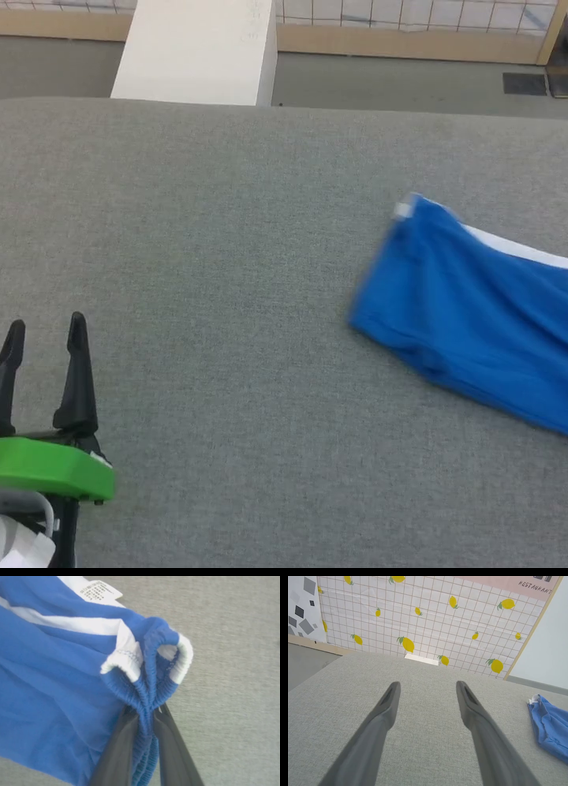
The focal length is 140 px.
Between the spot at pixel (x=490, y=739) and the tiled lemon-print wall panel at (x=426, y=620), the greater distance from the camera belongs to the tiled lemon-print wall panel at (x=426, y=620).
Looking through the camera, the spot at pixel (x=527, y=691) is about 41.9 centimeters away.
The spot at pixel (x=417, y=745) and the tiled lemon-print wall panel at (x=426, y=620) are 76.0 centimeters apart.
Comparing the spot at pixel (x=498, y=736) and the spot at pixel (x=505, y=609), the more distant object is the spot at pixel (x=505, y=609).
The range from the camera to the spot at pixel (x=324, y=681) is 29.4 centimeters.
